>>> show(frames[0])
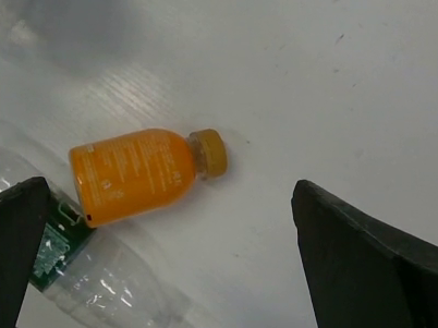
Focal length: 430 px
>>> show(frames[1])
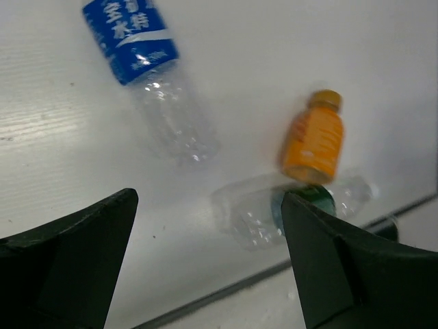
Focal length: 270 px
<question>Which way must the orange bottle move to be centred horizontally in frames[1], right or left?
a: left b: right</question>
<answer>a</answer>
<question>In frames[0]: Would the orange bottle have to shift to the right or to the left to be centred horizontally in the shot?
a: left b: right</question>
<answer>b</answer>
